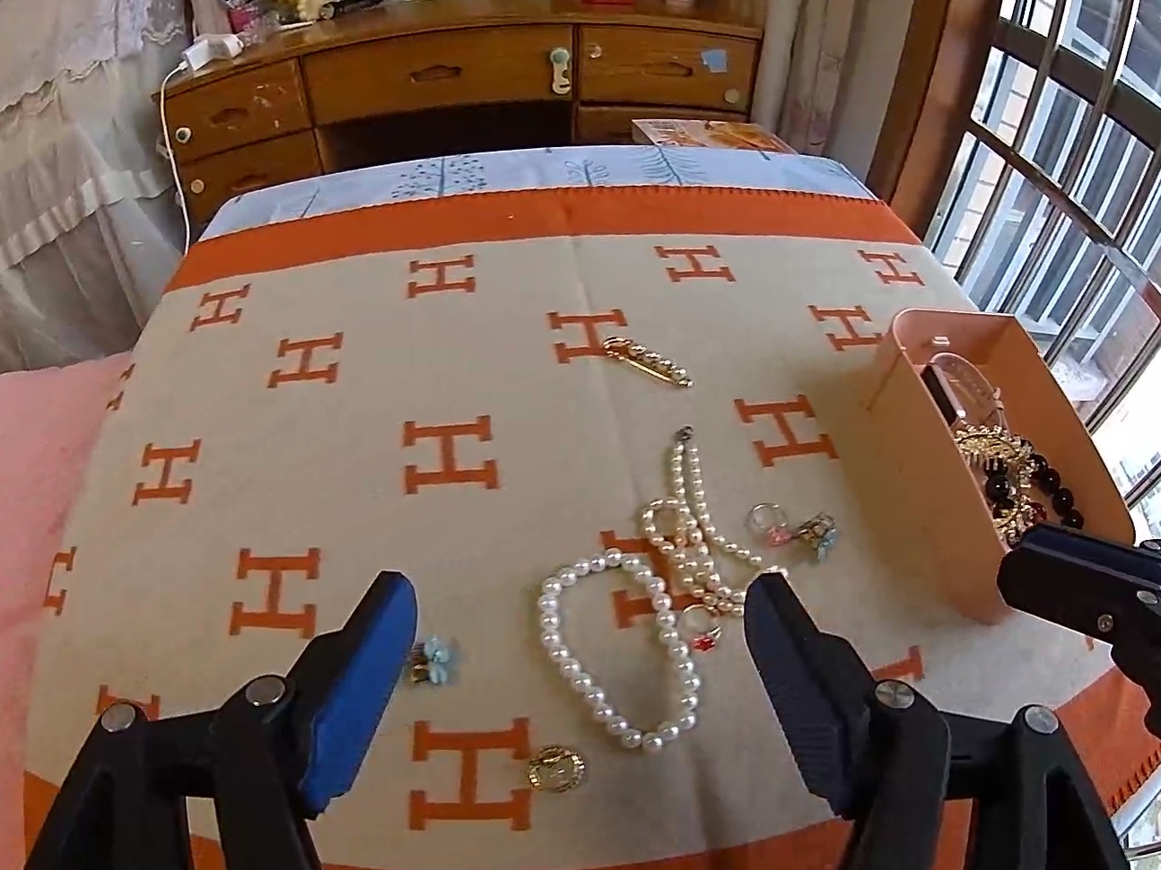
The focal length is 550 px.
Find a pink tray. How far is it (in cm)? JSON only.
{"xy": [919, 478], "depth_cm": 24.3}
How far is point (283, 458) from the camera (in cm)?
26.2
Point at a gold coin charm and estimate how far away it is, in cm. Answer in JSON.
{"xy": [557, 769], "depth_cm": 17.8}
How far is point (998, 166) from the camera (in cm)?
66.7
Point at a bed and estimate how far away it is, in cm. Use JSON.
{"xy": [488, 388], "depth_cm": 29.1}
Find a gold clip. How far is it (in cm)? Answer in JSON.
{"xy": [650, 361], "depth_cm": 30.0}
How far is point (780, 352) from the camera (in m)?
0.312
